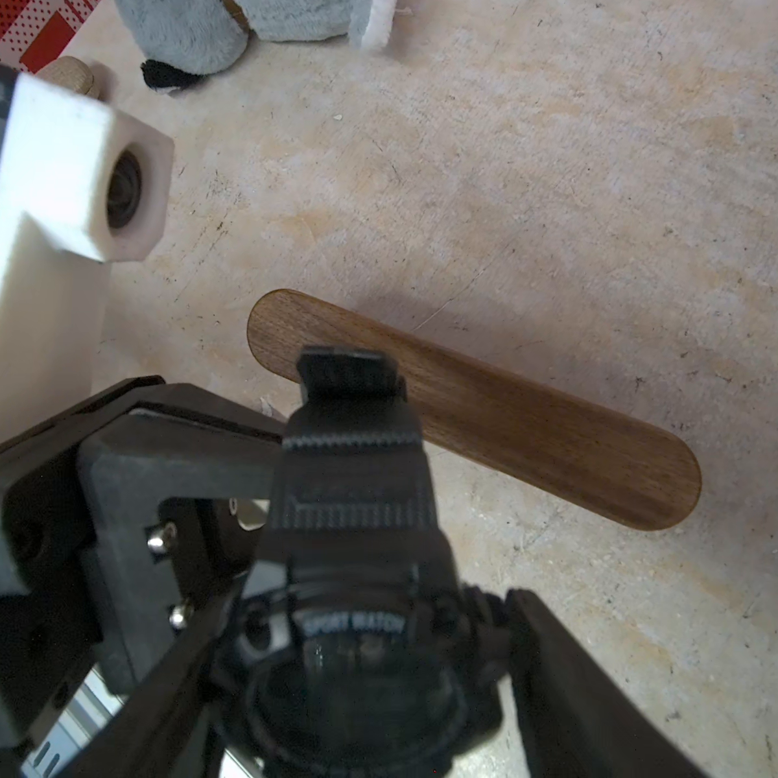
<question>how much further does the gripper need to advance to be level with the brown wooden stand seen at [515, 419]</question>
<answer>13.5 centimeters.</answer>
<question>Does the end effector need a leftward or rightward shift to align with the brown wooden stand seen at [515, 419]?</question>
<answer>Right.</answer>
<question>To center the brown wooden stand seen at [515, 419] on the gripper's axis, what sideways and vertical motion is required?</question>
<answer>Right 7.5 centimeters, down 3.0 centimeters.</answer>
